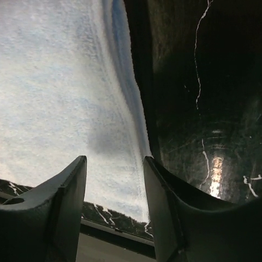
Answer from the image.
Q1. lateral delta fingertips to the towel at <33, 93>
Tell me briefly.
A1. 6.3 centimetres to the left, approximately.

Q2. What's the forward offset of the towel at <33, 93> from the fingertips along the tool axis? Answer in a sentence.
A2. It's 5.0 centimetres.

